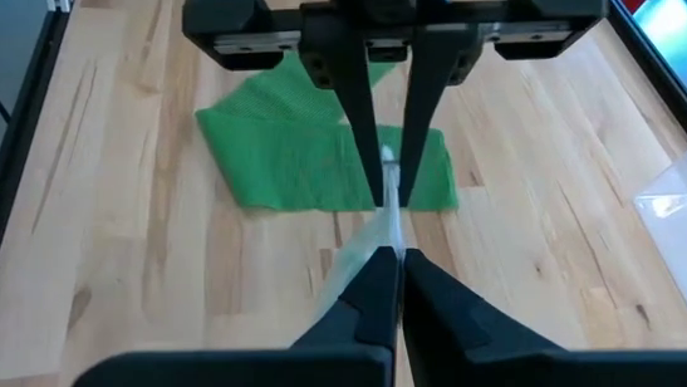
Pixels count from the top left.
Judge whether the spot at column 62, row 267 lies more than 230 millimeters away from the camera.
Yes

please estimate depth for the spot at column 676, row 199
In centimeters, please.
39.0 centimeters

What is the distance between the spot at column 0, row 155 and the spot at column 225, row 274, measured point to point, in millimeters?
210 millimeters

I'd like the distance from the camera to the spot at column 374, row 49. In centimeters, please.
19.9 centimeters

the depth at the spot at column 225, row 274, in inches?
12.5 inches

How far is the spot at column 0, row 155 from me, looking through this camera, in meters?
0.339 meters

